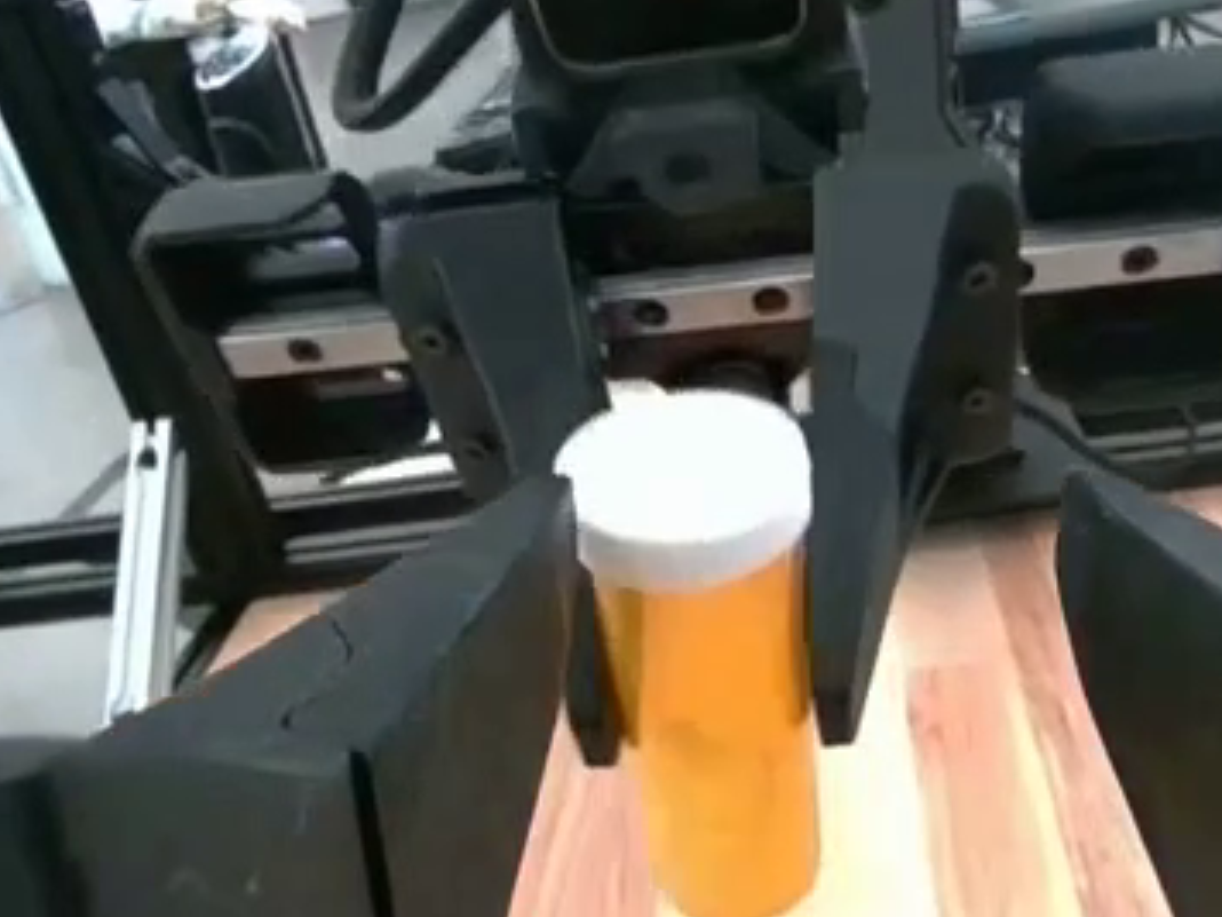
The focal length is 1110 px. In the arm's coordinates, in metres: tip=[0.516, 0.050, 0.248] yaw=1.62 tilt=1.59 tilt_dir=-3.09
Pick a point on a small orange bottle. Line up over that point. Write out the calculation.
Small orange bottle: at (684, 465)
Going straight down, the gripper lands at: (825, 521)
Offset right in the image: about -0.014 m
Offset up in the image: about 0.008 m
Image right, in the arm's axes = (cos(yaw), sin(yaw)) = (cos(1.62), sin(1.62)) = (-0.049, 0.999)
Image up, in the arm's axes = (-sin(yaw), cos(yaw)) = (-0.999, -0.049)
Move = offset right * image right + offset up * image up = -0.014 * (-0.049, 0.999) + 0.008 * (-0.999, -0.049) = (-0.007, -0.014) m
New position = tip + move = (0.516, 0.050) + (-0.007, -0.014) = (0.509, 0.036) m
Distance to move = sqrt((-0.007)^2 + (-0.014)^2) = 0.016 m
Lined up to begin with (within 0.02 m)? 0.016 < 0.02, so yes
